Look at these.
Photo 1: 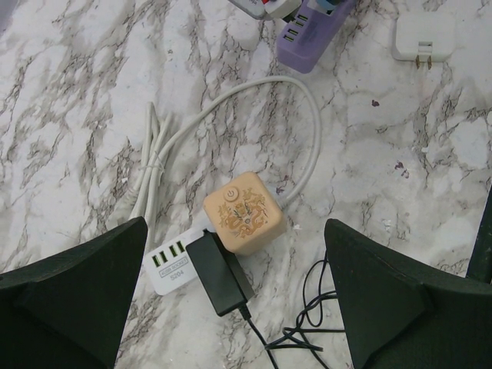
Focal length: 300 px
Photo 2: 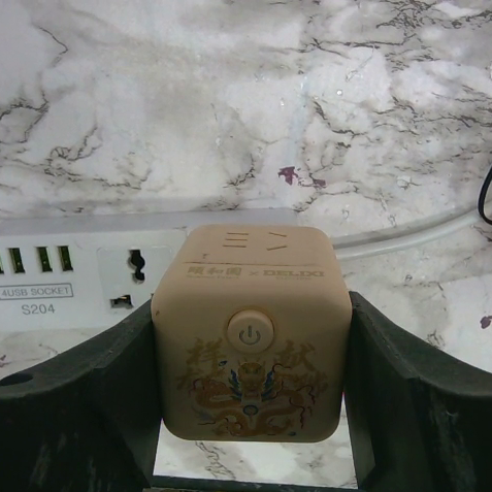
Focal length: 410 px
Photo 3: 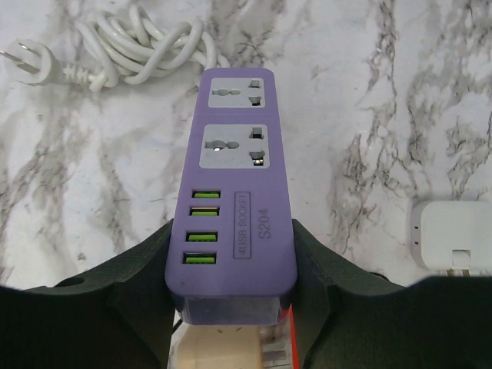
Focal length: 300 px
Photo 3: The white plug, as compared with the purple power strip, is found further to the right in the image.
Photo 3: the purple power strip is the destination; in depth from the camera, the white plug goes closer
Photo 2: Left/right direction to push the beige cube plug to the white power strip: left.
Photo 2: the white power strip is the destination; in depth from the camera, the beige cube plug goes farther
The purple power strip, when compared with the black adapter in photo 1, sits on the right.
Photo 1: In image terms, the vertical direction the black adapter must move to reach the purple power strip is up.
